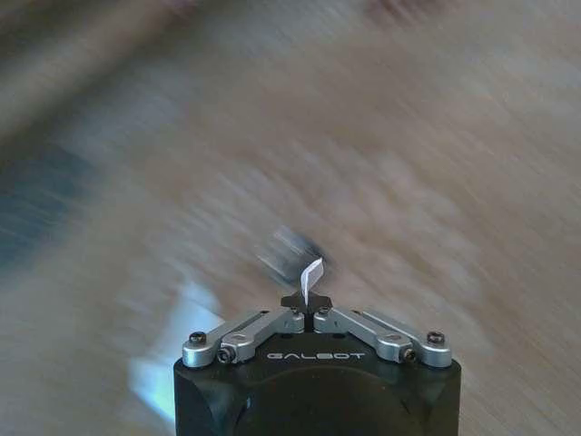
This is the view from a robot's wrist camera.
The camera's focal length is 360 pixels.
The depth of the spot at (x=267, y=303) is 39.0 centimetres.
